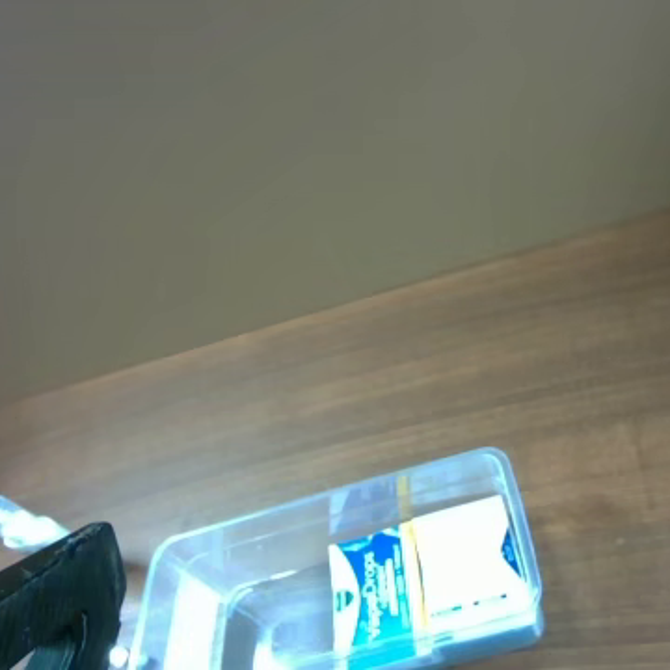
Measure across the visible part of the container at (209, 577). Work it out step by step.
Actual size ≈ 31.8 cm
Opposite edges: (135, 629), (533, 541)
Size in the image = √((533 - 135)² + (629 - 541)²) = 408 px
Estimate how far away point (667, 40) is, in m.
0.599
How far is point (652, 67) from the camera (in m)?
0.619
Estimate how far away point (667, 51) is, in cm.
60.7
